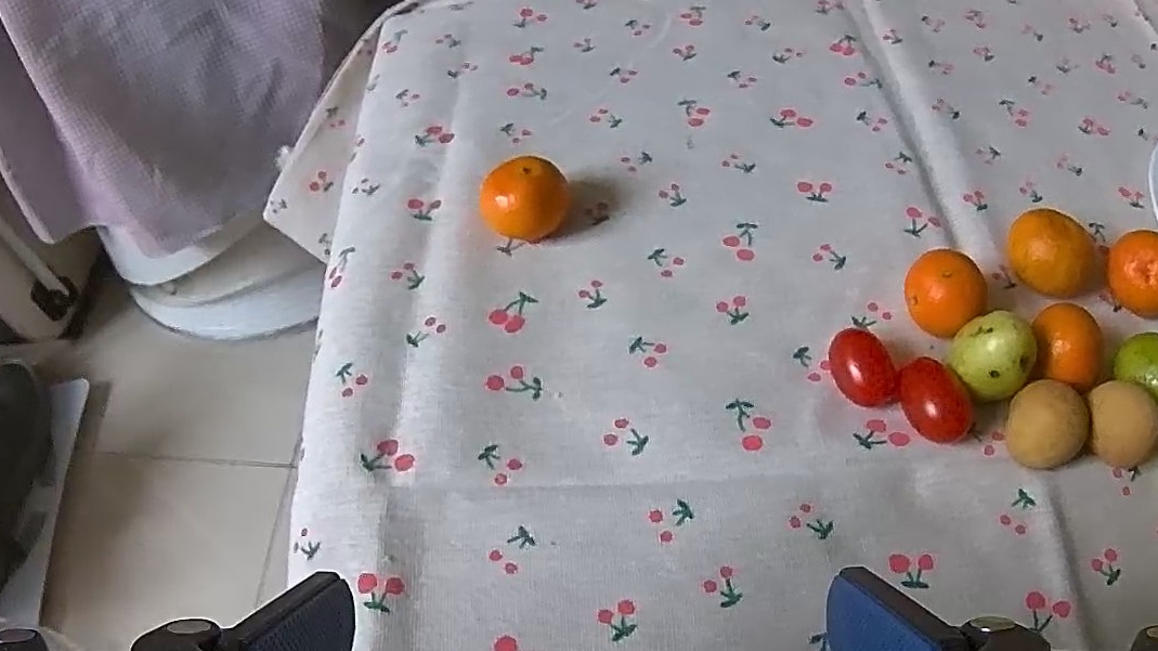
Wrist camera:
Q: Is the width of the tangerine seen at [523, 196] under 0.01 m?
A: no
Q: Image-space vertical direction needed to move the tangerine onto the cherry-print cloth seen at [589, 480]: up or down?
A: down
